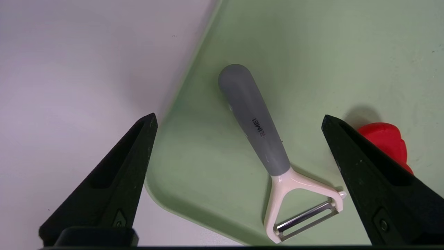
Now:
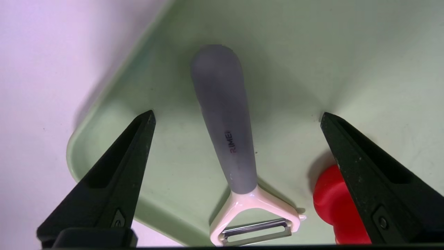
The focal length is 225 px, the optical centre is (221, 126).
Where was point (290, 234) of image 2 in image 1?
[337, 212]
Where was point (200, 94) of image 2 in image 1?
[229, 100]
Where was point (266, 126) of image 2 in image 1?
[283, 118]
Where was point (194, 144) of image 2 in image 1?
[232, 147]
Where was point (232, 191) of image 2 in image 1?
[272, 177]
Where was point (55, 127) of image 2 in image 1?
hidden
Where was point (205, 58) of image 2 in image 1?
[227, 74]
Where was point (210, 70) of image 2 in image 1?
[232, 80]
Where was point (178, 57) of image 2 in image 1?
[208, 84]
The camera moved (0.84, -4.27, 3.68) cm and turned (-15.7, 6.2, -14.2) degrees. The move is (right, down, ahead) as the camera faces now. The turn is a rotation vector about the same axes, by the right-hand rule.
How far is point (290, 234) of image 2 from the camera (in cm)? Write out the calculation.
Same point in image 1: (337, 212)
Lens distortion: small
With the camera's turn undone = (337, 212) rotated by (15.7, -6.2, 14.2) degrees = (286, 165)
Shift in y = 165 - 234 = -69 px
Pixels from centre = 165 - 126 = 39 px
Depth = (focal length * move down - pixels from centre * move ahead) / shift = (225 * (-4.27) - 39 * 3.68) / (-69) = (-960.75 - 143.52) / (-69) = -1104.27 / (-69) = 16.0 cm
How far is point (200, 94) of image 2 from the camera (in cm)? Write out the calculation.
Same point in image 1: (229, 100)
Lens distortion: small
With the camera's turn undone = (229, 100) rotated by (15.7, -6.2, 14.2) degrees = (219, 34)
Shift in y = 34 - 94 = -60 px
Pixels from centre = 34 - 126 = -92 px
Depth = (focal length * move down - pixels from centre * move ahead) / shift = (225 * (-4.27) - (-92) * 3.68) / (-60) = (-960.75 - (-338.56)) / (-60) = -622.19 / (-60) = 10.4 cm
